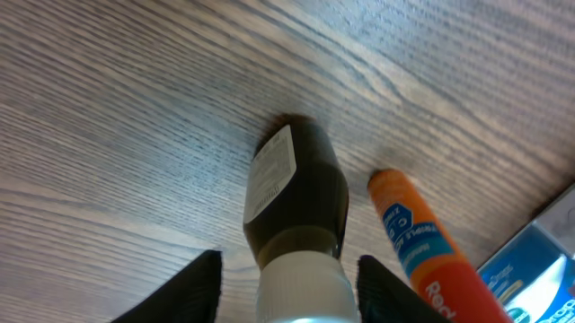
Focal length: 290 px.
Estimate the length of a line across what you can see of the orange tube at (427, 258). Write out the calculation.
Actual size ≈ 2.6 cm
Opposite edges: (407, 274), (453, 240)
Size in pixels = √((453 - 407)² + (274 - 240)²) = 57 px
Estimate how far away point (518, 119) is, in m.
0.17
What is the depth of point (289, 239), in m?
0.10
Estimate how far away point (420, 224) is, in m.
0.14
